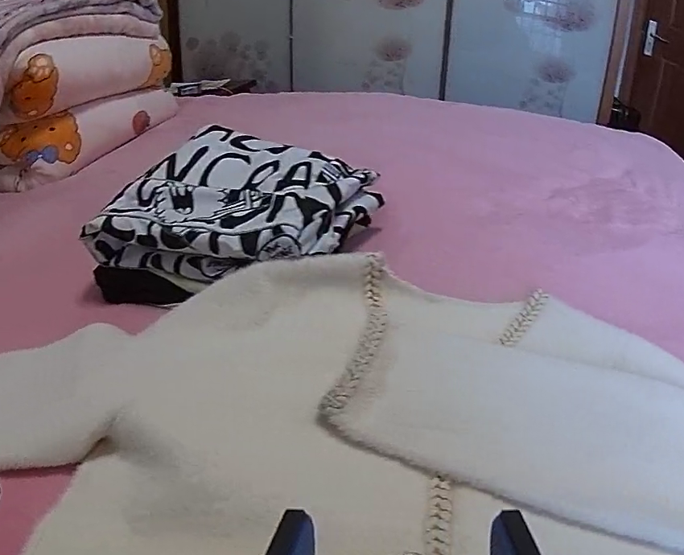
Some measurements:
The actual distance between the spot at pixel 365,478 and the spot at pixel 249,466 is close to 8 centimetres.
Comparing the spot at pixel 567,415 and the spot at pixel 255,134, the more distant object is the spot at pixel 255,134.
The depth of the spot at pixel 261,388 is 39 centimetres.
